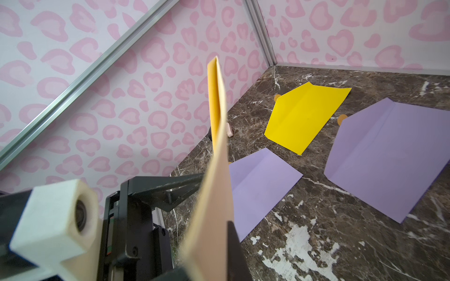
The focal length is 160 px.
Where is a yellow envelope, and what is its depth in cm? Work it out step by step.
Position in the image: (307, 106)
Endpoints: (276, 143), (321, 86)
Size in pixels = √((321 - 276)² + (143 - 86)²) = 73 px
Actual size ≈ 21.4 cm
Depth = focal length · actual size / size in pixels = 160 · 21.4 / 73 = 46.9 cm
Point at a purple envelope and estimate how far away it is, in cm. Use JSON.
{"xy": [389, 154], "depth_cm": 29.5}
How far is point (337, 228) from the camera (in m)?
0.28
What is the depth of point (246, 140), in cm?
52.3
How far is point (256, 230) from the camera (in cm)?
35.0
